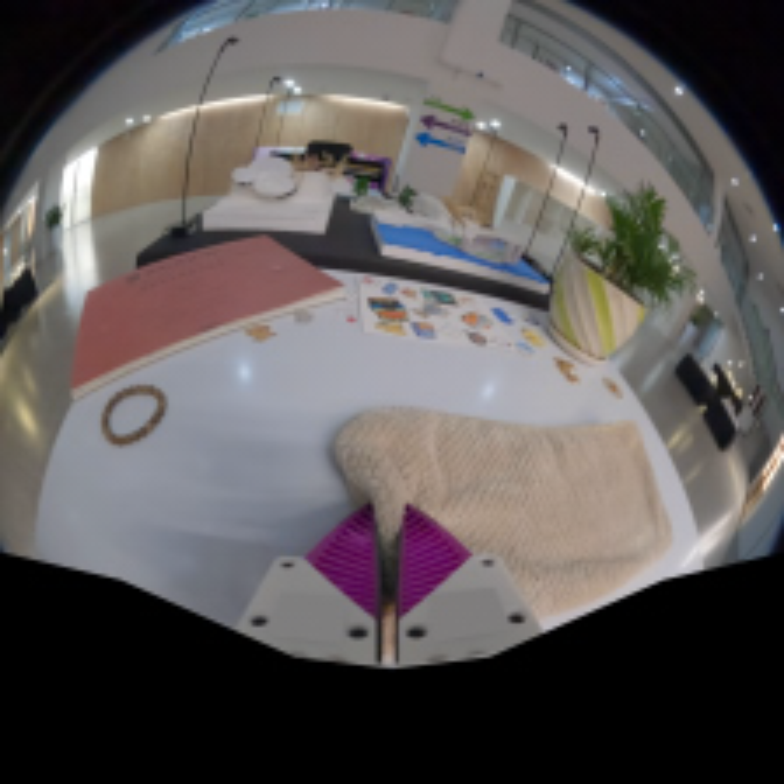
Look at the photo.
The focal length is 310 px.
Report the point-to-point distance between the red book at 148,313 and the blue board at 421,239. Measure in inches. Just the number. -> 24.3
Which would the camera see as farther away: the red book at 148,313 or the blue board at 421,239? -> blue board
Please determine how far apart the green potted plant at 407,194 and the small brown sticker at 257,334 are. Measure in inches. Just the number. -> 52.6
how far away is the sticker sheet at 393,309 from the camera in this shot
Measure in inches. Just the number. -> 16.0
